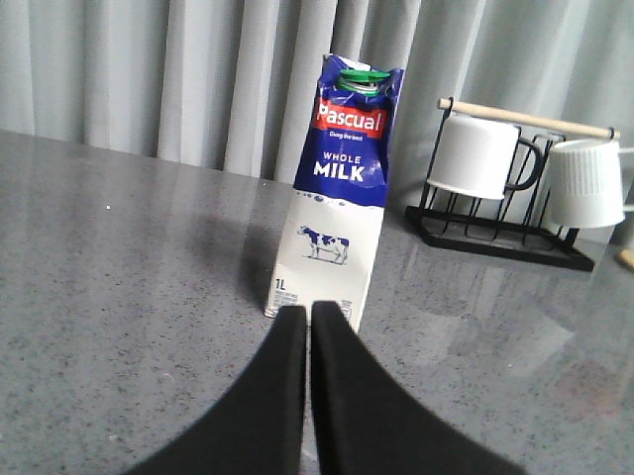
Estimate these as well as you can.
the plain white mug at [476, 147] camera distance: 576mm
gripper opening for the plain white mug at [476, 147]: 90mm
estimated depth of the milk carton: 352mm
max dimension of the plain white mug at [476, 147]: 131mm
